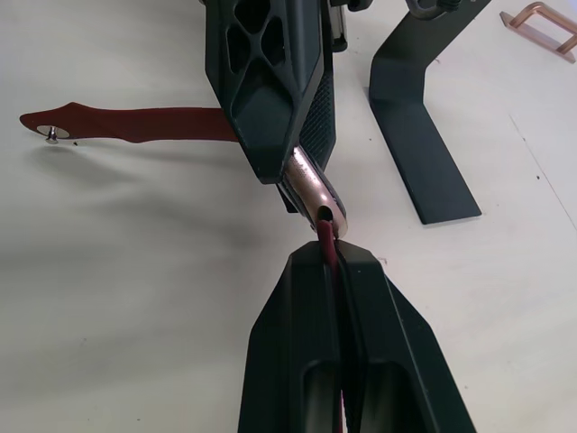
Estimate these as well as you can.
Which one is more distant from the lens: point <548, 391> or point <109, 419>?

Point <548, 391>, I'd say.

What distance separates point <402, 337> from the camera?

About 6.2 cm from the camera.

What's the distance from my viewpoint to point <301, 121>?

Point <301, 121> sits about 8.7 cm away.

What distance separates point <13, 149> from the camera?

Roughly 13.9 cm.

